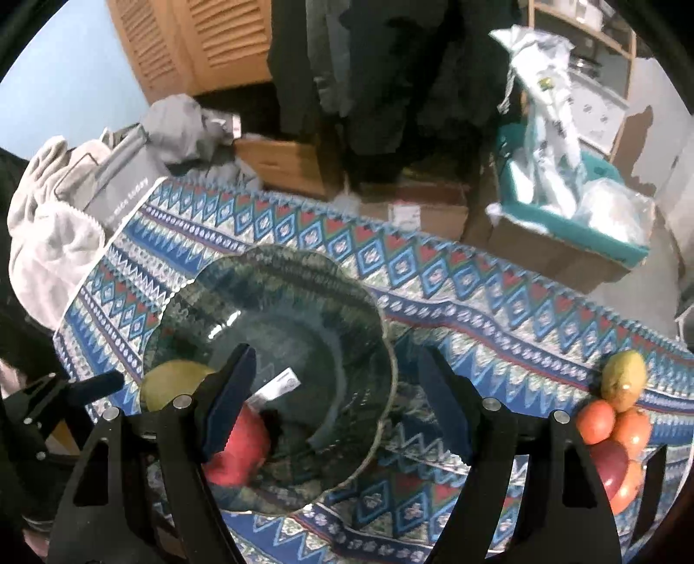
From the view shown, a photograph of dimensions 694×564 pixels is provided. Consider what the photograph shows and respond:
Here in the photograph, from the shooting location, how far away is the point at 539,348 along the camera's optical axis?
20.1cm

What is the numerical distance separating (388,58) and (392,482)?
515 millimetres

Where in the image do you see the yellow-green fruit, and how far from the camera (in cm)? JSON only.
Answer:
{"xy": [174, 386], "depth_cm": 18.3}

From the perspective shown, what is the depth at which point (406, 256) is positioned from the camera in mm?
271

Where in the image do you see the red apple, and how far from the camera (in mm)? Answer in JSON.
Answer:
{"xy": [238, 451], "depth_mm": 151}

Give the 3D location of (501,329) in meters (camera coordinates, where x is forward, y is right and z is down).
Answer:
(0.210, 0.153, 0.045)

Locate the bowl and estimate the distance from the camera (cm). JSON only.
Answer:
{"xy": [386, 347], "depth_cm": 18.4}

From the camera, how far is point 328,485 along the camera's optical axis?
14.0 centimetres

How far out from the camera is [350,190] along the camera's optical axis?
0.860 m

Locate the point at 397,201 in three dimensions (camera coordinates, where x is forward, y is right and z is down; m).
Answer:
(0.636, 0.155, -0.196)

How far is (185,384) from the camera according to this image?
0.615ft

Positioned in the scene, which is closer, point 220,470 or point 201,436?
point 201,436

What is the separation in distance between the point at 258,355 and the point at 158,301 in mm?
182

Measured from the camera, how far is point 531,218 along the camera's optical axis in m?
0.327

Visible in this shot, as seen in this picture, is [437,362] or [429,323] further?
[429,323]

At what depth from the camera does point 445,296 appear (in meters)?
0.230

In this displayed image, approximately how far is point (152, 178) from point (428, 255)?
1.787 feet

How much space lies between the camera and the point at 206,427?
2.52 inches

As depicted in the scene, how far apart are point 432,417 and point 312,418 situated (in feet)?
0.336

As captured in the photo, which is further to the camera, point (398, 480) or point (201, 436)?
point (398, 480)
